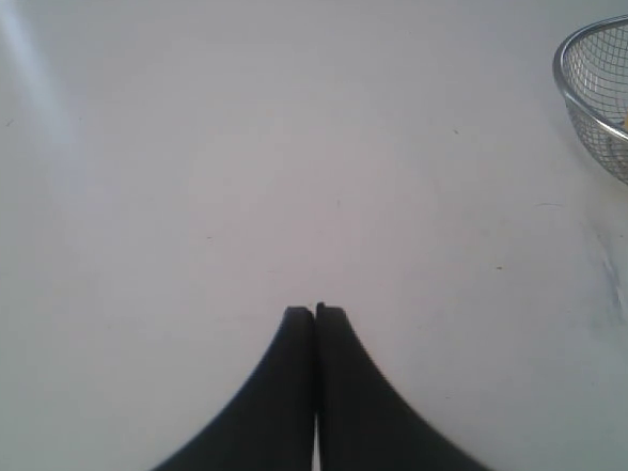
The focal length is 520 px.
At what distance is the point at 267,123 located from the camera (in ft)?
1.384

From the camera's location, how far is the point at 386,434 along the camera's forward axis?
0.072 meters

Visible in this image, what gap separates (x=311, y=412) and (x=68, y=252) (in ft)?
0.900

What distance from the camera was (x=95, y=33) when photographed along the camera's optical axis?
0.557 m

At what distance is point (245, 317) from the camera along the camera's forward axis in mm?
282

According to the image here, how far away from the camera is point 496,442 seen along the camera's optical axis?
23.2cm

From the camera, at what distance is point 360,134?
40.6cm

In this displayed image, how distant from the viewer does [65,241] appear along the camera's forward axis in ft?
1.078

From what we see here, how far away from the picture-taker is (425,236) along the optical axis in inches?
12.70

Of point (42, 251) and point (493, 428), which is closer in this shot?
point (493, 428)

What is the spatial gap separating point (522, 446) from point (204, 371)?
146 mm

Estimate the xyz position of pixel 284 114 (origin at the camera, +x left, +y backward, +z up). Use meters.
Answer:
(0.024, -0.430, 0.100)

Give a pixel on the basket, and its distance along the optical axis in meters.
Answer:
(565,90), 0.330 meters

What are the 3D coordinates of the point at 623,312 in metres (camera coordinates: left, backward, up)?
(-0.159, -0.278, -0.039)

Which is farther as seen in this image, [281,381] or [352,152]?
[352,152]

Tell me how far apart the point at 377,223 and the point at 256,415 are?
26.3 centimetres

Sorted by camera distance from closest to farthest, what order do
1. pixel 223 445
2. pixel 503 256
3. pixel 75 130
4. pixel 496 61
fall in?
pixel 223 445
pixel 503 256
pixel 75 130
pixel 496 61

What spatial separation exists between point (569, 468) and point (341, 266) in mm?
143
